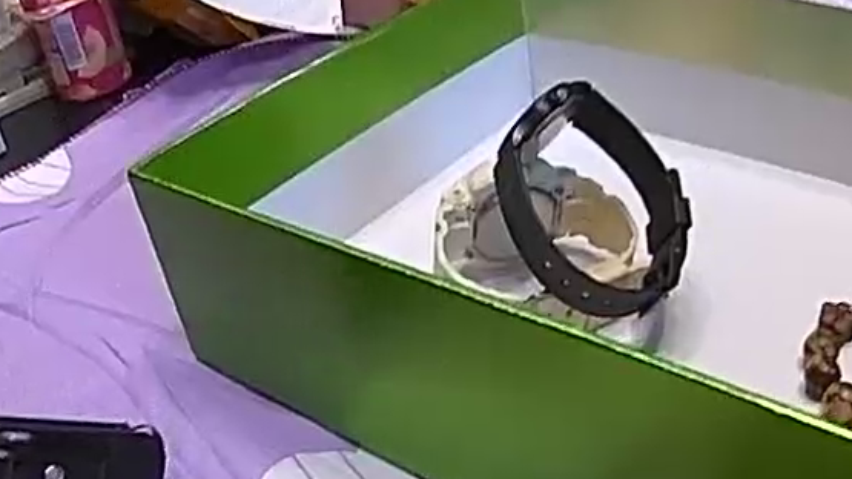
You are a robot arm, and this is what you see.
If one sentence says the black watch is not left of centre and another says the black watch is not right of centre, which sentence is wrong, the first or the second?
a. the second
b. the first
a.
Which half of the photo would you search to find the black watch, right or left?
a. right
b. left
a.
